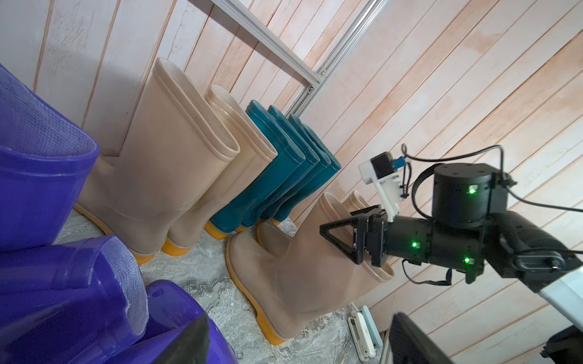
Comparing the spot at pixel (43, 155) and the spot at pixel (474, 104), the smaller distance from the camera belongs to the spot at pixel (43, 155).
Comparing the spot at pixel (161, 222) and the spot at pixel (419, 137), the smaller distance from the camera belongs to the spot at pixel (161, 222).
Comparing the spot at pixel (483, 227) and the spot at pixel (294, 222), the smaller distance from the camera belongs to the spot at pixel (483, 227).
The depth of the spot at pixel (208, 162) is 0.289 m.
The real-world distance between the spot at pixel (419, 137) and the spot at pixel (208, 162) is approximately 0.636 m.
